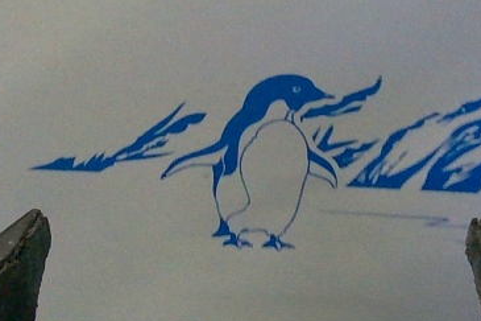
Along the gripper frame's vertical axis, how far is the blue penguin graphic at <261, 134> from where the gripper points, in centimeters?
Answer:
Move the gripper 7.4 centimeters down.
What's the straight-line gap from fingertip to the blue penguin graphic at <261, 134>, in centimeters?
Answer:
That's about 17.5 centimeters.
